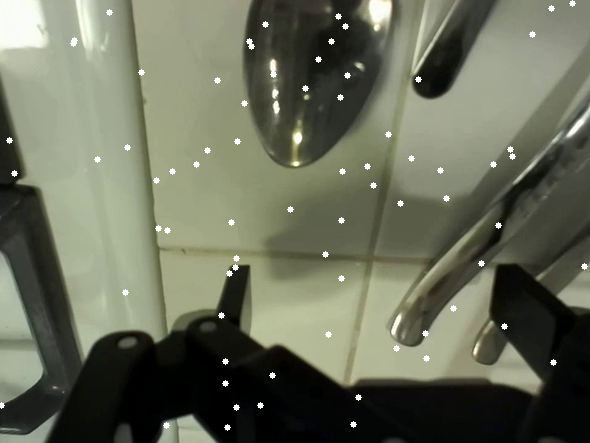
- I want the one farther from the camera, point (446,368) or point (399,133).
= point (446,368)
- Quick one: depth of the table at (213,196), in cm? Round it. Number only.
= 16
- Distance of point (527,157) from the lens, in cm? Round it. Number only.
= 15
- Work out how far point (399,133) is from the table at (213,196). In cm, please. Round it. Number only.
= 7
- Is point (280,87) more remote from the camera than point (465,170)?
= No
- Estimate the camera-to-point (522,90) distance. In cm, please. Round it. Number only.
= 14
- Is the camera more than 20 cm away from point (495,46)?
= No
